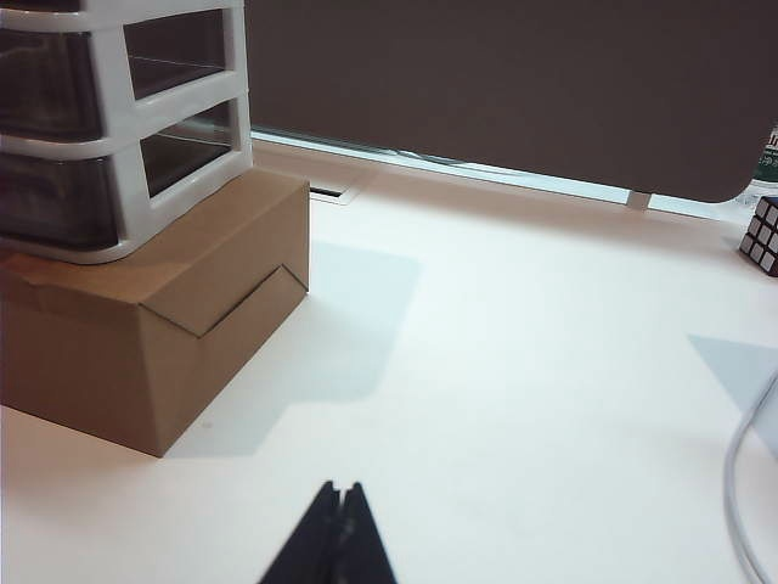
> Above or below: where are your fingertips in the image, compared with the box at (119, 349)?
below
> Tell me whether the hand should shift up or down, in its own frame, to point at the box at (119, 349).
down
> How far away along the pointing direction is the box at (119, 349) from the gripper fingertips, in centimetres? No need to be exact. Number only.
13
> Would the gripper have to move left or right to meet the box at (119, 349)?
left
